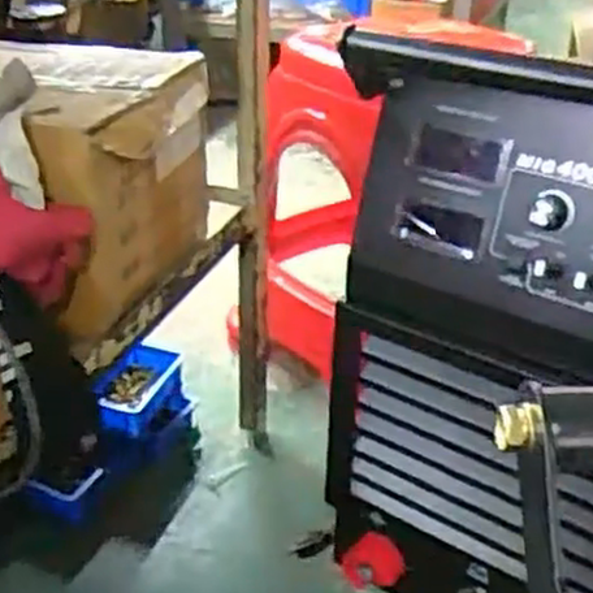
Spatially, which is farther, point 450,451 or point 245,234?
point 245,234

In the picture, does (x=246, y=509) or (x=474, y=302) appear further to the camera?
(x=246, y=509)

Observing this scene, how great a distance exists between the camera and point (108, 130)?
0.762 m

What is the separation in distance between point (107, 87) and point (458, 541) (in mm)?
509

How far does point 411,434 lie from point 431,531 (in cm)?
9.1

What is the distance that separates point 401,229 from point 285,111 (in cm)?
51.8

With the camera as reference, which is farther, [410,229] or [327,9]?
[327,9]

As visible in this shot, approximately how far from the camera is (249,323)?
1.211 metres

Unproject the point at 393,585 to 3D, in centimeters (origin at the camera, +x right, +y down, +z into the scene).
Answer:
(8.8, 26.9, 90.7)

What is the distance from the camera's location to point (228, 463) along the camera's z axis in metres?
1.225

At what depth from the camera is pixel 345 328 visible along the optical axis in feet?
2.660

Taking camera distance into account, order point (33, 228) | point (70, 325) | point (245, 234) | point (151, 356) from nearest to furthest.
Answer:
1. point (33, 228)
2. point (70, 325)
3. point (245, 234)
4. point (151, 356)

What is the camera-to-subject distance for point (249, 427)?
1.302m

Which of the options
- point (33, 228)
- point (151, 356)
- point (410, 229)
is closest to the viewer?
point (33, 228)

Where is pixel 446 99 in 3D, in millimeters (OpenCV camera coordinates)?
(115, -152, 728)

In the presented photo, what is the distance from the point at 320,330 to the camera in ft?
4.121

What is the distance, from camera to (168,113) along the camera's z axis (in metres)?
0.840

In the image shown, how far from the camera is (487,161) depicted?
0.714 metres

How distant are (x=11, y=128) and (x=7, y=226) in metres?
0.087

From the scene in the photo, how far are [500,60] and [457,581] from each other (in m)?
0.470

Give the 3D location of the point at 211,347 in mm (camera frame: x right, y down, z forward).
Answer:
(-130, 78, 1424)

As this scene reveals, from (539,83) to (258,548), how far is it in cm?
69.7

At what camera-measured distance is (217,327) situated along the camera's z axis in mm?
1430
